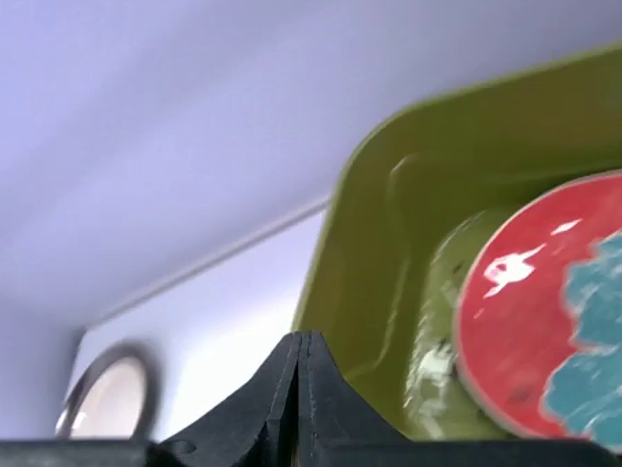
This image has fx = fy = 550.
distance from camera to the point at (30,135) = 67.8 centimetres
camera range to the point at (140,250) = 85.4 centimetres
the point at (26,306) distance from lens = 97.9 centimetres
